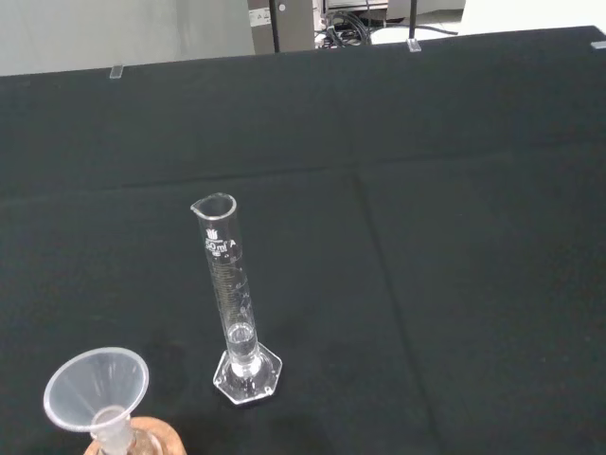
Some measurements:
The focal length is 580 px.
1. Camera distance of the surface at (531,100)? Answer in cm. Round it.
It's roughly 84 cm from the lens.
2. Camera distance of the cylinder at (233,304)? Answer in cm. Round it.
It's roughly 44 cm from the lens.
3. Camera distance of the surface at (302,146)? Answer in cm. Round it.
It's roughly 78 cm from the lens.
4. Camera distance of the surface at (35,124)? Answer in cm. Round it.
It's roughly 84 cm from the lens.
5. Camera distance of the surface at (325,24)? Answer in cm. Round it.
It's roughly 256 cm from the lens.
